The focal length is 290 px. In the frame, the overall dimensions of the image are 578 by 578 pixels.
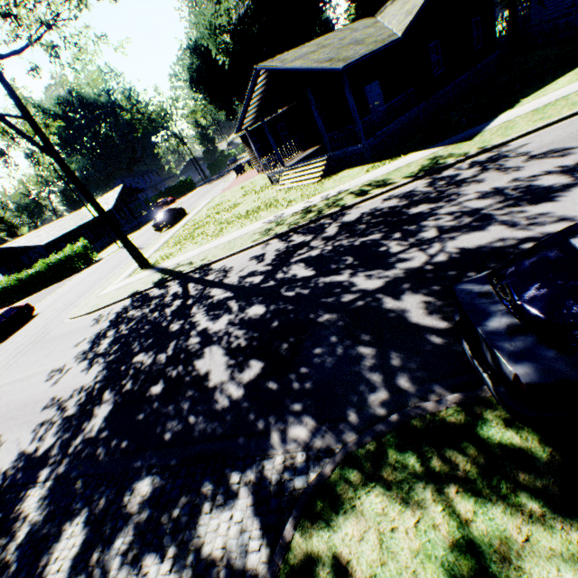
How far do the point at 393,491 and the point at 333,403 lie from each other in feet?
4.86

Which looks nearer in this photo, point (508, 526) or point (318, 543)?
point (508, 526)

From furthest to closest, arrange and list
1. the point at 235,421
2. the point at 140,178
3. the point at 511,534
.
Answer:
the point at 140,178 > the point at 235,421 > the point at 511,534

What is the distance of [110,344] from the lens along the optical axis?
10852mm

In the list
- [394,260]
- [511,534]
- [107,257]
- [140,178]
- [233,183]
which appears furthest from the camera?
[140,178]

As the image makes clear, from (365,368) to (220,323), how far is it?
4.78 metres

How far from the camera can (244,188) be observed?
29328 mm

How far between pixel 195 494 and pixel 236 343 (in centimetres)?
329

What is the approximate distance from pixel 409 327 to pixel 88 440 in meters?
7.44

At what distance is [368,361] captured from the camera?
4.88 meters

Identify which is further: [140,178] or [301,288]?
[140,178]

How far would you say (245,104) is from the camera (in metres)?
18.7

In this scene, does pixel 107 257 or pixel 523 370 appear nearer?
pixel 523 370

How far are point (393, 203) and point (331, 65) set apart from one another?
25.9 feet

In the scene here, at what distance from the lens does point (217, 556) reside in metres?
3.49

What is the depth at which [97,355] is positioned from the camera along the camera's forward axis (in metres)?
10.6

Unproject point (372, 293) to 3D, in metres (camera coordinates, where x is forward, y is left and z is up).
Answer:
(6.32, -1.83, -0.11)

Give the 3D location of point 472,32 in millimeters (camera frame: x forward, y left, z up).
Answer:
(18203, -11576, 16184)

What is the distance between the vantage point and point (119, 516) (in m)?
4.56

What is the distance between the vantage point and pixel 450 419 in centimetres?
352

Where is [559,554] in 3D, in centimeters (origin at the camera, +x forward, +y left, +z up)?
(235, -220, -216)

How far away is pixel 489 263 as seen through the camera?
18.1 ft

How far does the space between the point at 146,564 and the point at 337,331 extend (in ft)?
14.5
